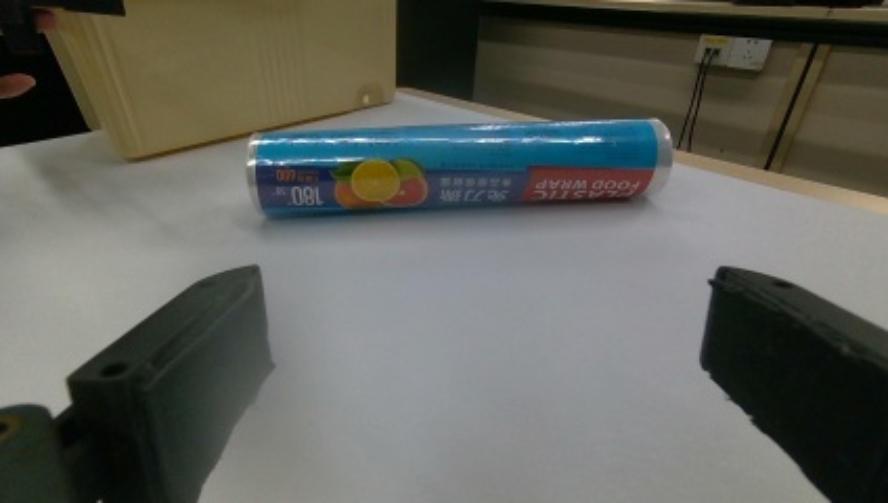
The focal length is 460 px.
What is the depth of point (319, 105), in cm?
53.1
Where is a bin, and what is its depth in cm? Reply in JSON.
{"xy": [220, 63], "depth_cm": 43.2}
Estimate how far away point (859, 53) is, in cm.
109.3
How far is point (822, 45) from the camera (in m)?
1.110
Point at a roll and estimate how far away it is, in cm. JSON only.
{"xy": [461, 166], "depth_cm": 32.0}
